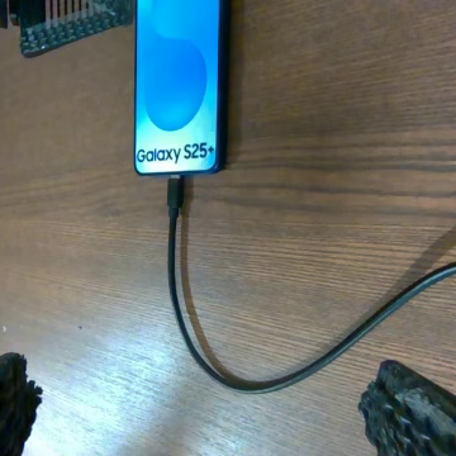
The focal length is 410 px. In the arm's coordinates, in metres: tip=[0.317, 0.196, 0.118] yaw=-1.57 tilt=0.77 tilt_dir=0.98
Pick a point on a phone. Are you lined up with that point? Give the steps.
Phone: pixel (180, 56)
Spot straight below the gripper: (375, 294)
Gap right in the picture ~ -0.117 m
Gap up in the picture ~ 0.137 m
Picture right, in the arm's axes = (cos(yaw), sin(yaw)) = (cos(-1.57), sin(-1.57)) = (0.001, -1.000)
Picture up, in the arm's axes = (-sin(yaw), cos(yaw)) = (1.000, 0.001)
Move = gap right * picture right + gap up * picture up = -0.117 * (0.001, -1.000) + 0.137 * (1.000, 0.001) = (0.137, 0.117) m
New position = tip + move = (0.317, 0.196) + (0.137, 0.117) = (0.454, 0.313) m
Distance to move = sqrt(0.137**2 + 0.117**2) = 0.180 m
Lined up (within 0.02 m)? 0.180 >= 0.02, so no
